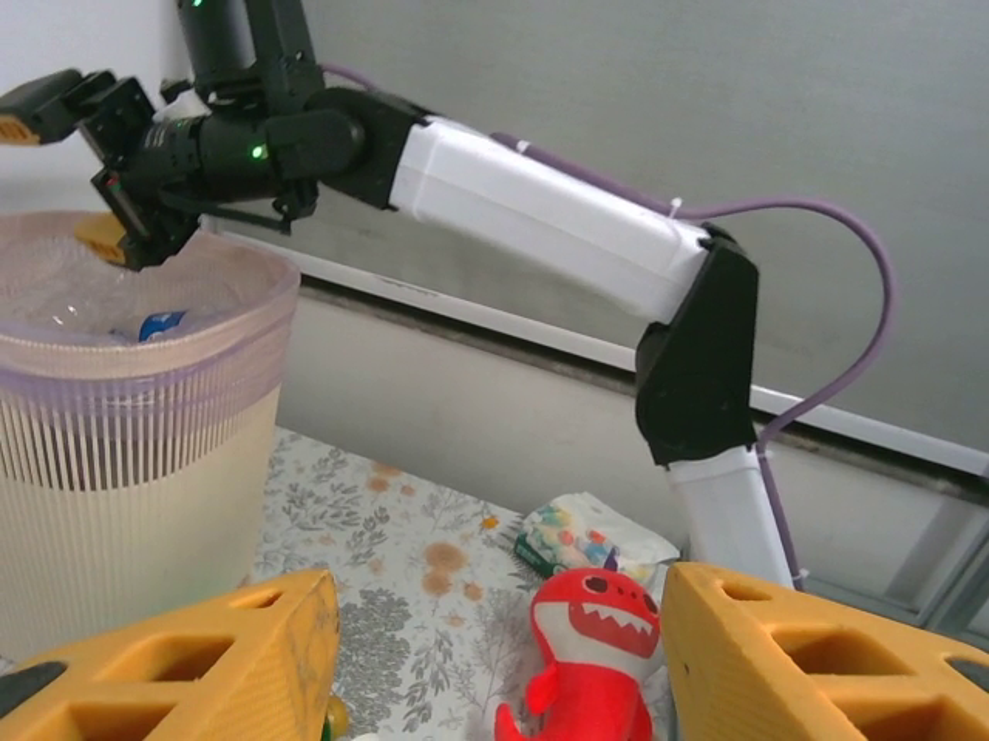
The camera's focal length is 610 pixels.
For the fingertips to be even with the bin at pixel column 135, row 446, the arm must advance 247 millimetres.
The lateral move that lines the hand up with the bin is 224 millimetres to the left.
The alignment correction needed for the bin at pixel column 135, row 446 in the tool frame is 224 millimetres to the left and 132 millimetres down.
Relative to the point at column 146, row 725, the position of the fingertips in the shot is higher.
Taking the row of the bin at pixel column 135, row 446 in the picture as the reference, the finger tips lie below it.
